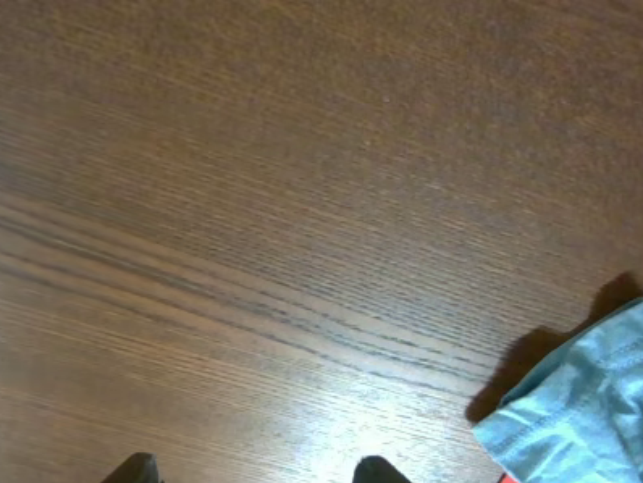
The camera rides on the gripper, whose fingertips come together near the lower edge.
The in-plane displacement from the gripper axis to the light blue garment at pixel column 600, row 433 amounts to 15.8 cm to the right and 8.8 cm down.
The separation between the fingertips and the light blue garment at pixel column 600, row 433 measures 21.6 cm.
